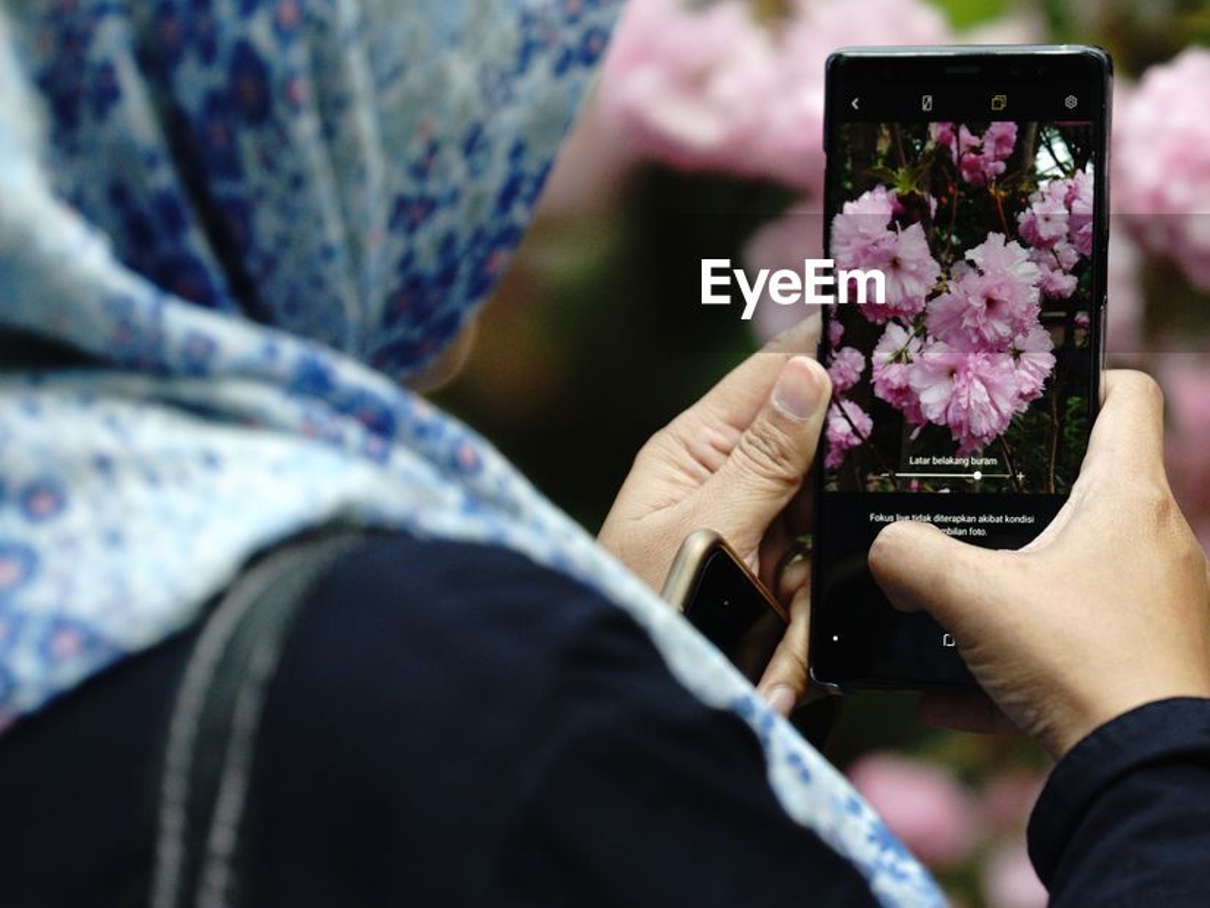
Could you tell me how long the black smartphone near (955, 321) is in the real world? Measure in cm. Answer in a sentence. In the real world, the longest dimension of the black smartphone near (955, 321) is about 16 centimeters.
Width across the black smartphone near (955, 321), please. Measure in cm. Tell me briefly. The width of the black smartphone near (955, 321) is 7 centimeters.
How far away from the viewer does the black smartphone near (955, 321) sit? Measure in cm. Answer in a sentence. The black smartphone near (955, 321) appears at a camera distance of 67 centimeters.
